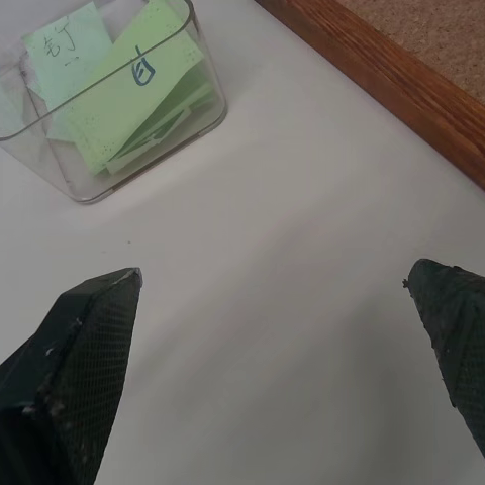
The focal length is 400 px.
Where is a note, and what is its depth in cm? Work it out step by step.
Location: (67, 50)
Edge pixels: (36, 74), (109, 37)
Span in pixels = sqrt((109 - 36)**2 + (74 - 37)**2) = 82 px
Actual span ~ 4.6 cm
Distance from the camera = focal length * actual span / span in pixels = 400 * 4.6 / 82 = 22.4 cm
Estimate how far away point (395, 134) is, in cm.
16.4
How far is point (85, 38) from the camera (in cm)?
22.0
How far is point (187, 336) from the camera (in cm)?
14.2
